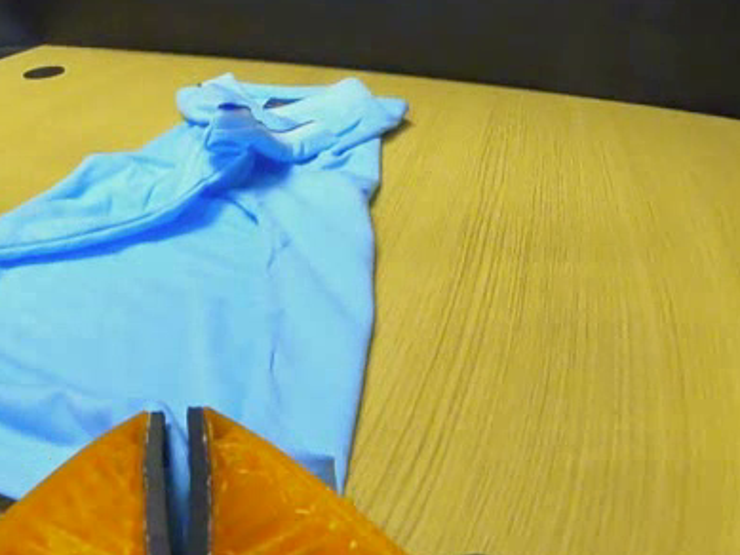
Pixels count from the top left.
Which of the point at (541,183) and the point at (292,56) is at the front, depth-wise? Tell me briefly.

Going with the point at (541,183).

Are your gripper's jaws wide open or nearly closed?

Nearly closed

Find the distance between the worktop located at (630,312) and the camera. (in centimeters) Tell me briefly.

Looks like 30.5cm.

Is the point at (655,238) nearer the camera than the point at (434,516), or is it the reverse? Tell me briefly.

Going with the point at (434,516).

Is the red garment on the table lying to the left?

The garment lying to the left is light blue, not red.

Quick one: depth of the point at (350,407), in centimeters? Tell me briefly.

About 24.1cm from the camera.

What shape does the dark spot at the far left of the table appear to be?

Oval

